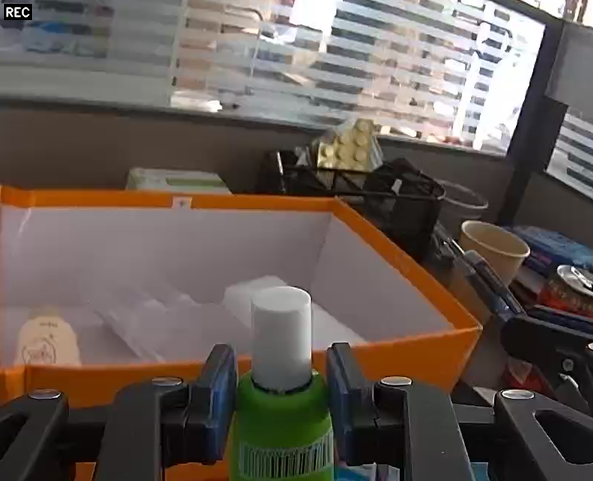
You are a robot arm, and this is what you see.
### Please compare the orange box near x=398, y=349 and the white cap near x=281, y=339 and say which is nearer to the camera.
the white cap

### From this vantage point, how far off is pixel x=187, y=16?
about 19.7 inches

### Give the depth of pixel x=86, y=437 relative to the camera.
about 3.5 inches

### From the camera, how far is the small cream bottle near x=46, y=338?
about 12.9 inches

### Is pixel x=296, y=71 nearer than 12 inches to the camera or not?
no

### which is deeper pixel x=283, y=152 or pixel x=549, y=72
pixel x=549, y=72

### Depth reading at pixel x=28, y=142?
about 19.0 inches

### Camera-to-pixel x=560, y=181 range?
about 28.6 inches

